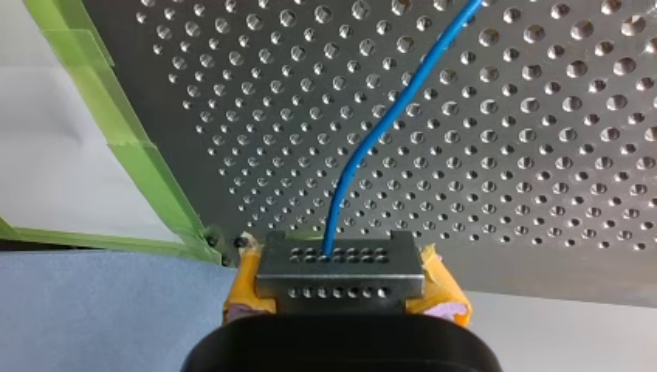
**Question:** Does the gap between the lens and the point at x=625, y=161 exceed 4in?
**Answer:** yes

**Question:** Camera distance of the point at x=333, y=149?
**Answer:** Maybe 12.1in.

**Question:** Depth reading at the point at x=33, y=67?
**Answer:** 12.9in or so.

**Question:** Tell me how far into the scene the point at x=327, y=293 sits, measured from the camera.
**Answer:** About 4.5in.

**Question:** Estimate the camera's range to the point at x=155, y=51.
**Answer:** Roughly 11.3in from the viewpoint.

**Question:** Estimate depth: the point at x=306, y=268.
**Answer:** The camera is 4.5in from the point at x=306, y=268.

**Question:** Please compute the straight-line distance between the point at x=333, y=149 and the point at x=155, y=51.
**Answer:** I'd say 4.9in.

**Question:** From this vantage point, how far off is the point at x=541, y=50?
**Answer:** I'd estimate 8.8in.

